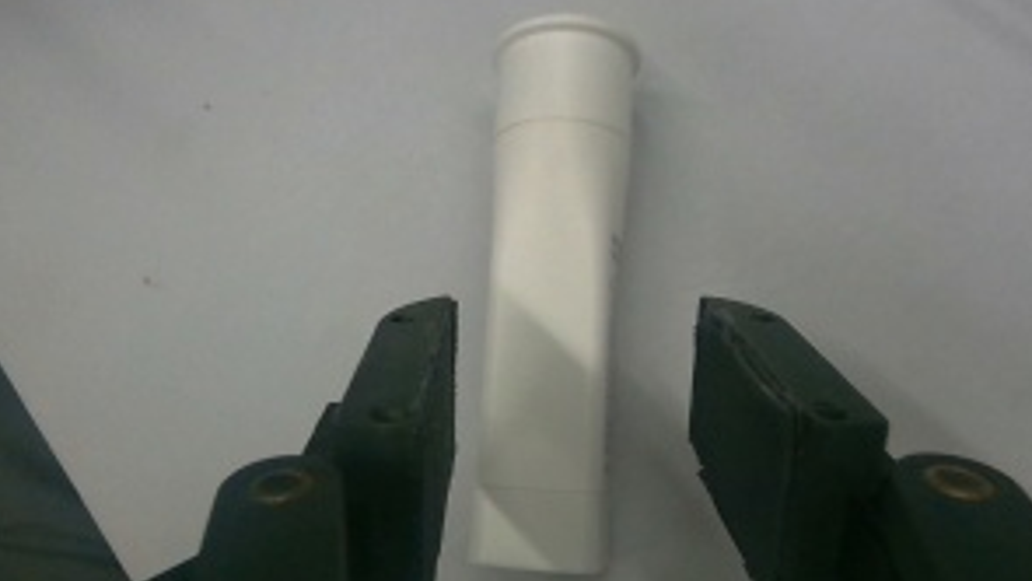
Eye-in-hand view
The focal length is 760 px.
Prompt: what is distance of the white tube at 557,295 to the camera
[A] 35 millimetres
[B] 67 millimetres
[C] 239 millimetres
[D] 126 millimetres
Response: [D]

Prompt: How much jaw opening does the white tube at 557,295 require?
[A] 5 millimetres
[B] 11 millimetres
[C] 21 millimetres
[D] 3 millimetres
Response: [C]

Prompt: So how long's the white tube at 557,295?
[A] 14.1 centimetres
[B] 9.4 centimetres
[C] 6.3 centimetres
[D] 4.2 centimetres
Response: [B]

